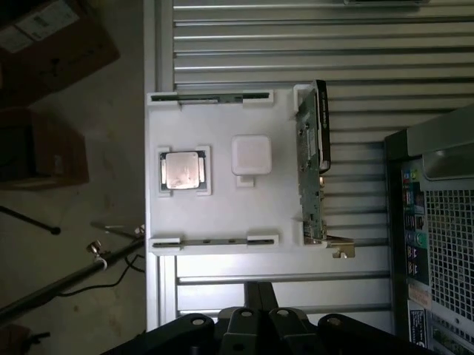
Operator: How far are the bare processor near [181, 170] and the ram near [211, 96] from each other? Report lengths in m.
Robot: 0.091 metres
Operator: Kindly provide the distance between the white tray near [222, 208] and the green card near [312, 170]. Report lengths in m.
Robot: 0.117 metres
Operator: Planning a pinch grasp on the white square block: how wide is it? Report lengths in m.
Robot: 0.028 metres
